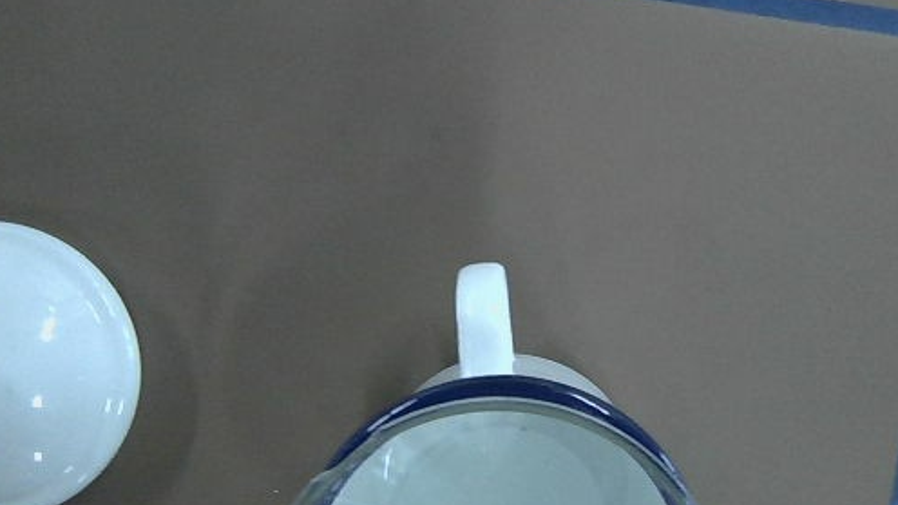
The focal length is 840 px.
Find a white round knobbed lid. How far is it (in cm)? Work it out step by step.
Pixel: (58, 364)
Edge pixels: (57, 239), (57, 504)
Size in the image = 504 − 239 = 265 px
True size ≈ 9.7 cm
Distance = focal length × true size / size in the image = 840 × 9.7 / 265 = 30.7 cm
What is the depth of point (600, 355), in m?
0.319
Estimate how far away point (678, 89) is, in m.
0.315
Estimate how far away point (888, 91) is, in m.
0.317
